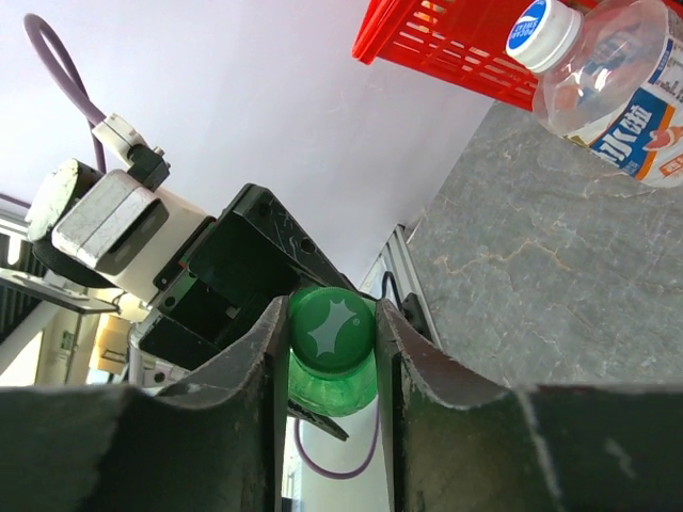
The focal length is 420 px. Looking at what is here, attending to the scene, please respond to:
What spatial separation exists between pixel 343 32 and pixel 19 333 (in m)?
5.31

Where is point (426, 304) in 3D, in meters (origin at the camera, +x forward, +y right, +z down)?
(0.615, 0.127, 0.069)

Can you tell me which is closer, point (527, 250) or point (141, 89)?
point (527, 250)

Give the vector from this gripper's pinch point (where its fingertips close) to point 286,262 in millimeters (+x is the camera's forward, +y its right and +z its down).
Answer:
(106, -30, -14)

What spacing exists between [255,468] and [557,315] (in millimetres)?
364

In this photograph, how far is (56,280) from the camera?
78.9 centimetres

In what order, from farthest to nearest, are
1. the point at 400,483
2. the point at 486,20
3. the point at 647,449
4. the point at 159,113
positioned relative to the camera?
1. the point at 159,113
2. the point at 486,20
3. the point at 400,483
4. the point at 647,449

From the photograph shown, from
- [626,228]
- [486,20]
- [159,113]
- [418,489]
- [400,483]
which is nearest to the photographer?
[418,489]

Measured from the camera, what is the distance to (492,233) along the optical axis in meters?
0.52

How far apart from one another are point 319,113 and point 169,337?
586 millimetres

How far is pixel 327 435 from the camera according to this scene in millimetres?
775

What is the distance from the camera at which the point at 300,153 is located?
75.3cm

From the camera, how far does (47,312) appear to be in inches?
177.74

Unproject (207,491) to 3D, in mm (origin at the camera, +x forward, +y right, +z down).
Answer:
(62, -20, 35)

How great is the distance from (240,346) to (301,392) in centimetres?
9.6

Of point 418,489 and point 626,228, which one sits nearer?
point 418,489

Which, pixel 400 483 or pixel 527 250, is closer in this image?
pixel 400 483

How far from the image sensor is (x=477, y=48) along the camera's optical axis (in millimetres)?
421

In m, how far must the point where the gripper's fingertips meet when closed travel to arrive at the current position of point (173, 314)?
0.12

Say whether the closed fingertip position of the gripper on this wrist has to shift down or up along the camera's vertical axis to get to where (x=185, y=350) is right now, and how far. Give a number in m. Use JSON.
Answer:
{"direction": "down", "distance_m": 0.031}

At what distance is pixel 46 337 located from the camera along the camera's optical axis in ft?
17.94

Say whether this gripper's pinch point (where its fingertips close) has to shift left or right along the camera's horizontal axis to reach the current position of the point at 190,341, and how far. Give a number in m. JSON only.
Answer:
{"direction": "left", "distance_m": 0.076}

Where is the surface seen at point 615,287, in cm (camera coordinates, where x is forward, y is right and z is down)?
(33.4, 22.2, 2.4)

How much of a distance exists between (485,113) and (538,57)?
553 millimetres

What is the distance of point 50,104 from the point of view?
0.69 m

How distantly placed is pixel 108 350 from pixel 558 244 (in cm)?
618.2

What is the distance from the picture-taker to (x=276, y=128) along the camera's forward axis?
0.73 meters
